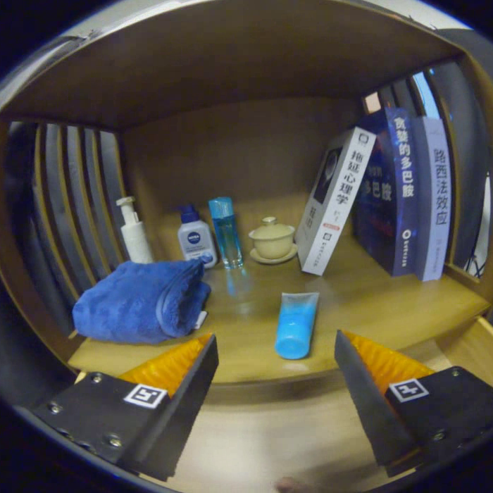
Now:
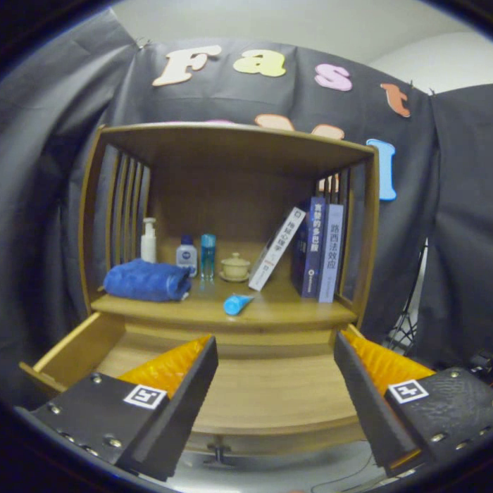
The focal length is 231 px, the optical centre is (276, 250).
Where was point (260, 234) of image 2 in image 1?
[299, 180]
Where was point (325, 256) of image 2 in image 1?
[431, 204]
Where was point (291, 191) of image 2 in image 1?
[332, 115]
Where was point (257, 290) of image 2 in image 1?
[318, 275]
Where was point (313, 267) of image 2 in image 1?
[408, 226]
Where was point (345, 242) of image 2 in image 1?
[454, 177]
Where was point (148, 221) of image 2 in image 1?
[124, 203]
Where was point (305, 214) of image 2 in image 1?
[376, 137]
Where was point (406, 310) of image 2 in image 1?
[475, 256]
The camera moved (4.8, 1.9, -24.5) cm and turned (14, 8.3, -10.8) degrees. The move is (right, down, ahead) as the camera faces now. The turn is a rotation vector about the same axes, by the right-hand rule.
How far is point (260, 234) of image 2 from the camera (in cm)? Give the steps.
Match in image 1: (299, 180)
Lens distortion: too large to triangulate
Depth by eye ≈ 72.4 cm
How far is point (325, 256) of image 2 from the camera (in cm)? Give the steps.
Match in image 1: (431, 204)
Lens distortion: too large to triangulate
Depth by eye ≈ 50.3 cm
